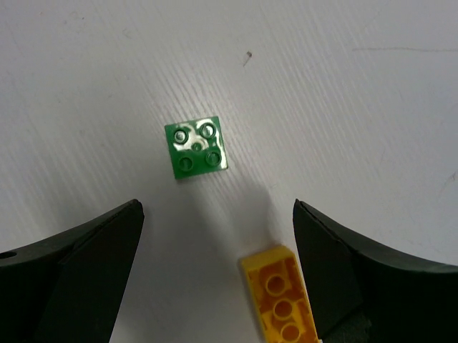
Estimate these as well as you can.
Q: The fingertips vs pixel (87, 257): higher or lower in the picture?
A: higher
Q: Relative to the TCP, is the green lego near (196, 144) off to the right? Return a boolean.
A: false
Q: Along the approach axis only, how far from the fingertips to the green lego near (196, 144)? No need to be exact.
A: 0.03 meters
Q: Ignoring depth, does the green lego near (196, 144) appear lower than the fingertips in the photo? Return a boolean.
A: false
